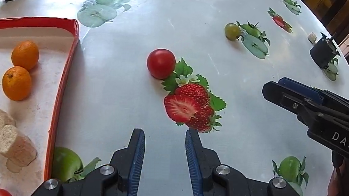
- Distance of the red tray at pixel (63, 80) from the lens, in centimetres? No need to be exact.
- The red tray at pixel (63, 80) sits about 16 centimetres away.
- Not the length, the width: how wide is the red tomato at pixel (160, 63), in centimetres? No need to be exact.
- Probably around 3 centimetres.
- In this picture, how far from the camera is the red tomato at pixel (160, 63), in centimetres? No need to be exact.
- Roughly 20 centimetres from the viewpoint.
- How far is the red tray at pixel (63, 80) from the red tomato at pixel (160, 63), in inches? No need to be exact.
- The distance is about 4 inches.
